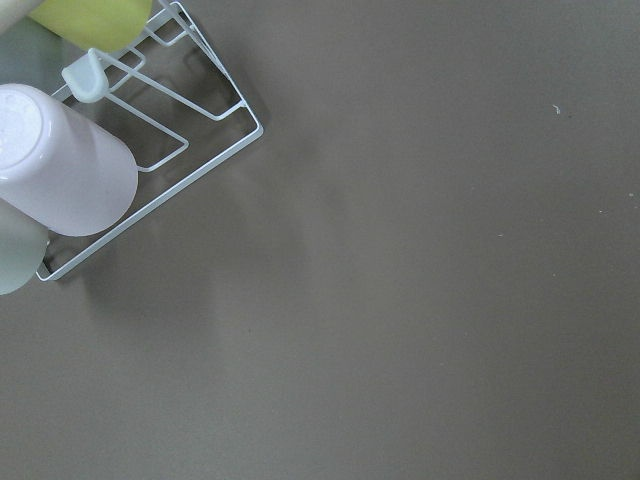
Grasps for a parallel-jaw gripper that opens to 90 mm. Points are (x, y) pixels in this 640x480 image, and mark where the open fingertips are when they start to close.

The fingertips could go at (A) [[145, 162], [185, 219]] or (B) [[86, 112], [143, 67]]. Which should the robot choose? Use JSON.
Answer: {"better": "B", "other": "blocked"}

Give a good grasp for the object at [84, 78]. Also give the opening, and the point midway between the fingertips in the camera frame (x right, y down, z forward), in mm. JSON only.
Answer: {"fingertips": [[88, 111], [143, 70]], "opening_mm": 40, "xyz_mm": [-115, -86, 262]}

